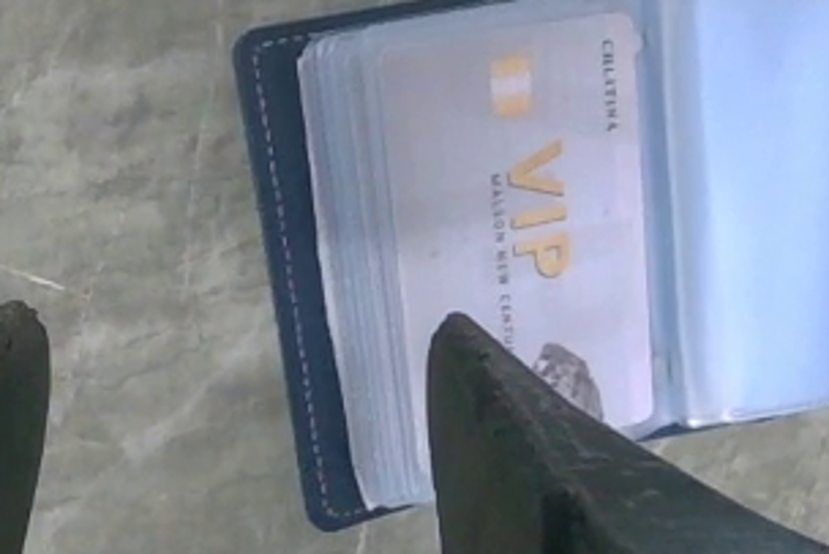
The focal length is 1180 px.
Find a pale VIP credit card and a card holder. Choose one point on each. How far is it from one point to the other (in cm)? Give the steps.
Pale VIP credit card: at (514, 154), depth ≈ 22.7 cm
Card holder: at (811, 110), depth ≈ 23.9 cm
Gap across the image ≈ 6.4 cm
Depth gap = 23.9 − 22.7 = 1.2 cm
Distance = √(gap across the image² + depth gap²) = √(6.4² + 1.2²) = 6.5 cm
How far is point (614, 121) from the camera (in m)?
0.231
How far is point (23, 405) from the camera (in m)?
0.133
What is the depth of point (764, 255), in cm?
24.3
